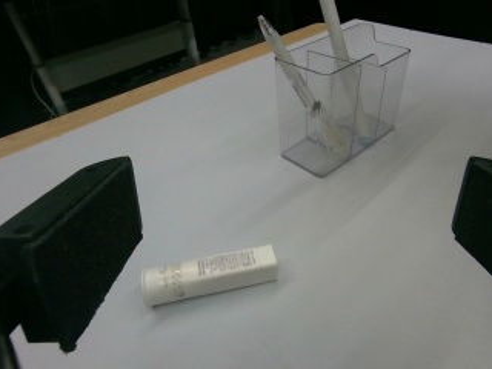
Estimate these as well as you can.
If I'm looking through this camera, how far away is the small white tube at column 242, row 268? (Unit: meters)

about 0.221 m

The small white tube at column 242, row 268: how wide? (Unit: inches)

about 0.9 in

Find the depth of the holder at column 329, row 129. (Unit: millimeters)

about 285 mm

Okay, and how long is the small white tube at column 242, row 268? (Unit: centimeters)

about 8.7 cm

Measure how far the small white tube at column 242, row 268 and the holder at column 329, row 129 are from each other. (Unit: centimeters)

about 13.9 cm

